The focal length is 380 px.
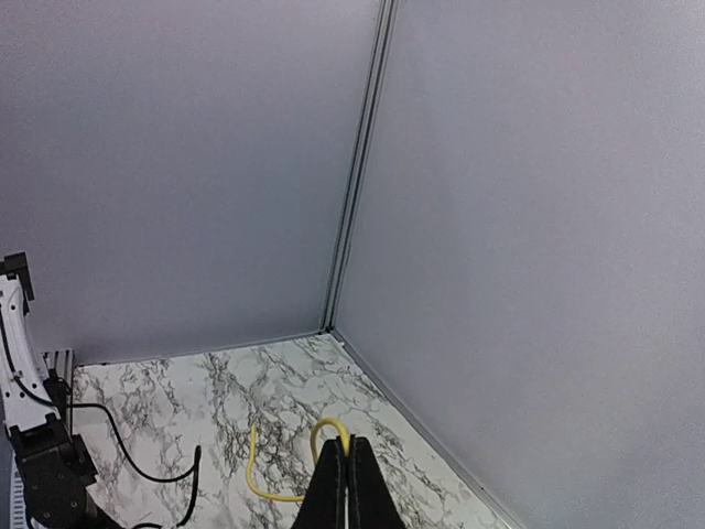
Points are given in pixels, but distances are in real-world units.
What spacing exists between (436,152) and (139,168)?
0.618 m

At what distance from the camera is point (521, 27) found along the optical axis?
53.0cm

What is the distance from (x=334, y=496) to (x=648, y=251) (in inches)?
21.33

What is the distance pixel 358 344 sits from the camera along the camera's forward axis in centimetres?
102.9

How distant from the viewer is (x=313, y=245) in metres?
1.019

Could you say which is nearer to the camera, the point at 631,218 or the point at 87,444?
the point at 631,218

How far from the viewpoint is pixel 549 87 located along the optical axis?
0.510 meters

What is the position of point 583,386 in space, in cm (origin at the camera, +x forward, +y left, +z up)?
(49.2, -37.6, -19.5)

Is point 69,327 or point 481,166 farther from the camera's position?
point 69,327

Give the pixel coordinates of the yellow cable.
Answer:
[332,422]

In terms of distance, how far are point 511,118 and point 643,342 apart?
0.421 m

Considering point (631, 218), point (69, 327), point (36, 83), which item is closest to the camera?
point (631, 218)

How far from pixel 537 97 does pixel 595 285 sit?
31.6 centimetres

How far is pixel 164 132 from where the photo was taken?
69.4 centimetres

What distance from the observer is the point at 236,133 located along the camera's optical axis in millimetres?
779

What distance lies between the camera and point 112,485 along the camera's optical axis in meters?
0.497

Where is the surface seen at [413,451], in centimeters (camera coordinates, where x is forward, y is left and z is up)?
(72.6, -14.9, -40.0)

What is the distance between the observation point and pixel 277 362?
92.5 cm
